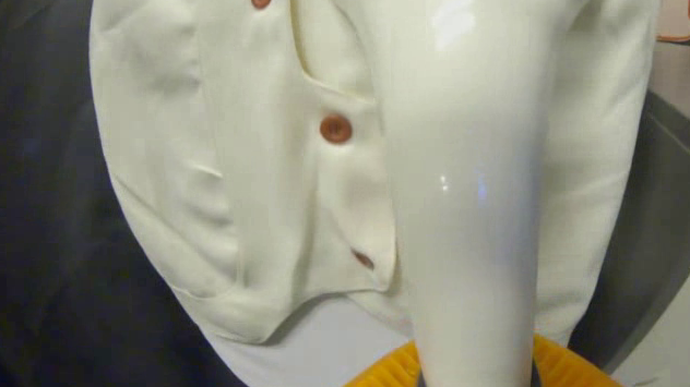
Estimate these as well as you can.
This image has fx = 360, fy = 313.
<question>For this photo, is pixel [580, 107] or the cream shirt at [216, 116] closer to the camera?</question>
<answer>Pixel [580, 107].</answer>
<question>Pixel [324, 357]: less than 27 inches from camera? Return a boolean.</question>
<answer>True</answer>
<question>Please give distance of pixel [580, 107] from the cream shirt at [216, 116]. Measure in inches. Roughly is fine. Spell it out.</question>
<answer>Seven inches.</answer>
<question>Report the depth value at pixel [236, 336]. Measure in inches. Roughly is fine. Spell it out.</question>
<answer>Eleven inches.</answer>
